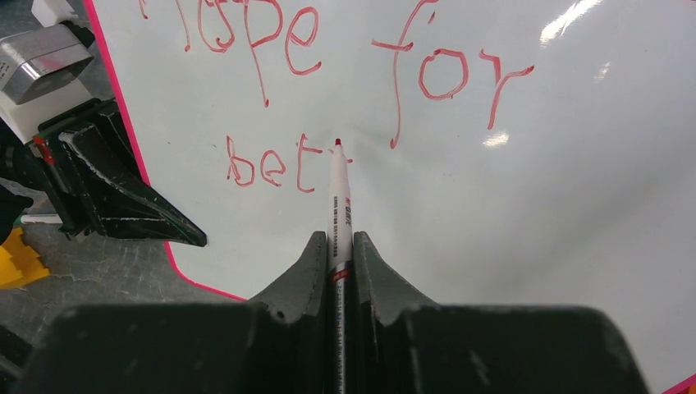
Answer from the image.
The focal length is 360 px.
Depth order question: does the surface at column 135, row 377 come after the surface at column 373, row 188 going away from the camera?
no
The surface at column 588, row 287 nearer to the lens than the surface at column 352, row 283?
no
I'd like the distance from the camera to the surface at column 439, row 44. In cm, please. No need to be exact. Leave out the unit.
16
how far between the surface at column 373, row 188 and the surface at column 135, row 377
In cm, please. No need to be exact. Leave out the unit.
19
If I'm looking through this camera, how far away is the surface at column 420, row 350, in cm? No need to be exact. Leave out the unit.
4
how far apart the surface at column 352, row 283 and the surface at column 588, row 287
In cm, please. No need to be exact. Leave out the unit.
18
